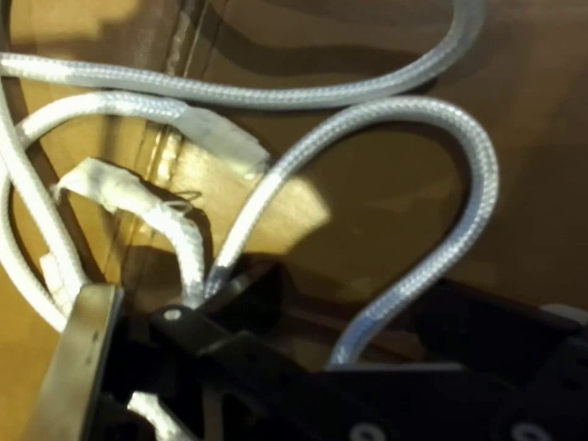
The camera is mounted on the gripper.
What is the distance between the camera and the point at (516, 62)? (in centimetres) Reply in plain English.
The point at (516, 62) appears at a camera distance of 13.2 cm.

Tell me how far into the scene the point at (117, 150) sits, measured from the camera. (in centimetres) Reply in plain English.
The distance from the camera to the point at (117, 150) is 13.8 cm.

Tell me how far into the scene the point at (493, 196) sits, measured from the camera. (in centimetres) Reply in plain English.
The z-distance from the camera to the point at (493, 196) is 13.5 cm.

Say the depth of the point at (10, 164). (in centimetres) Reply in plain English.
As far as I can tell, the point at (10, 164) is 13.1 cm from the camera.

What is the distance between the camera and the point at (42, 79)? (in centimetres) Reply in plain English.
The camera's distance to the point at (42, 79) comes out to 13.2 cm.

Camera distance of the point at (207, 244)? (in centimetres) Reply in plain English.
The camera sees the point at (207, 244) at a depth of 14.4 cm.

